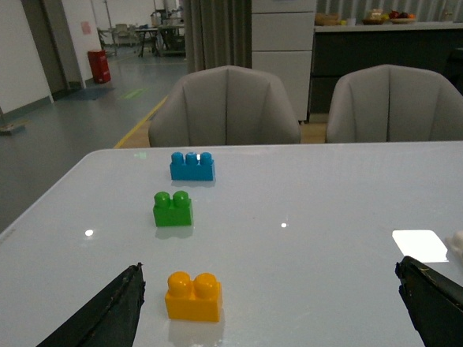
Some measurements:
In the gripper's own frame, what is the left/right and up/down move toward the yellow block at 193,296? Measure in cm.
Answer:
left by 5.6, then down by 22.0
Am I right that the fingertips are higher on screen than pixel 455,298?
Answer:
yes
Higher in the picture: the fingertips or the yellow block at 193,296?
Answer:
the fingertips
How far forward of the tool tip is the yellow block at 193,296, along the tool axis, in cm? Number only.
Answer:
18.2
